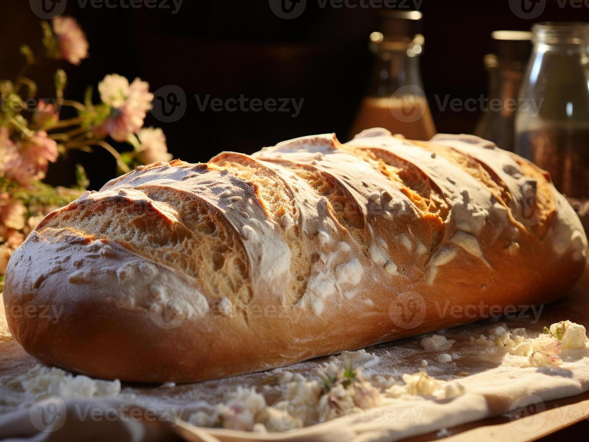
A ruler laid along the pink flower near [130, 112] would read about 4 centimeters.
From where the picture was taken, the loaf of bread near [287, 254] is about 59 centimeters away.
For the loaf of bread near [287, 254], the width is 12 centimeters.
